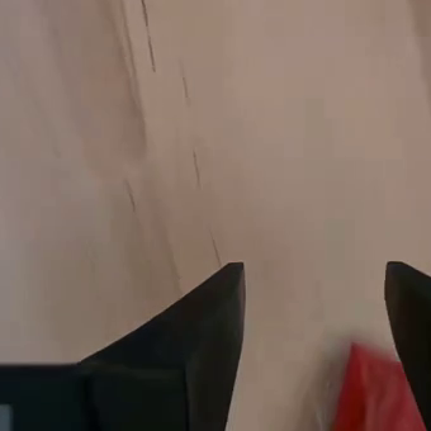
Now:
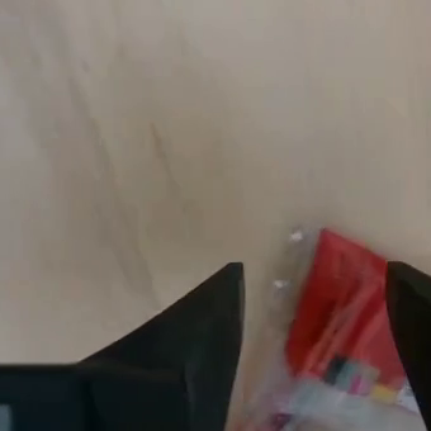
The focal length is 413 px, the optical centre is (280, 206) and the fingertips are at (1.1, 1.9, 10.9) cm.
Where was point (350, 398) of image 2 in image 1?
out of view
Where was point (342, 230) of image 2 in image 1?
[368, 342]
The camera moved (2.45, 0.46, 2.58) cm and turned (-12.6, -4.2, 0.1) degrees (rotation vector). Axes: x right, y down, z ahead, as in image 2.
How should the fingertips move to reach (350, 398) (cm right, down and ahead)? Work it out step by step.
In image 1: out of view, so can't triangulate
Depth by eye ≈ 13.7 cm
Right of the camera = (x − centre x) × depth ÷ focal length = (350 − 280) × 13.7 ÷ 413 = 2.3 cm
Down from the camera = (y − centre y) × depth ÷ focal length = (398 − 206) × 13.7 ÷ 413 = 6.4 cm
Offset = (right, down, depth) − fingertips = (2.3, 6.4, 13.7) − (1.1, 1.9, 10.9) = (1.2, 4.5, 2.8) cm
Between the fingers? no
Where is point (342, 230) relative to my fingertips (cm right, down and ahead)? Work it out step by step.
In image 1: (368, 342)
Lens distortion: small
Without the rotation = (368, 342) rotated by (12.6, 4.2, -0.1) degrees = (396, 248)
Disparity in x = 396 − 342 = 54 px
Pixels from centre = 396 − 280 = 116 px
Depth = (focal length × move right − pixels from centre × move ahead) ÷ disparity = (413 × 2.45 − 116 × 2.58) ÷ 54 = (1011.85 − 299.28) ÷ 54 = 712.57 ÷ 54 = 13.2 cm
Right of the camera = (x − centre x) × depth ÷ focal length = (342 − 280) × 13.2 ÷ 413 = 2.0 cm
Down from the camera = (y − centre y) × depth ÷ focal length = (230 − 206) × 13.2 ÷ 413 = 0.8 cm
Offset = (right, down, depth) − fingertips = (2.0, 0.8, 13.2) − (1.1, 1.9, 10.9) = (0.9, -1.1, 2.3) cm
Between the fingers? no
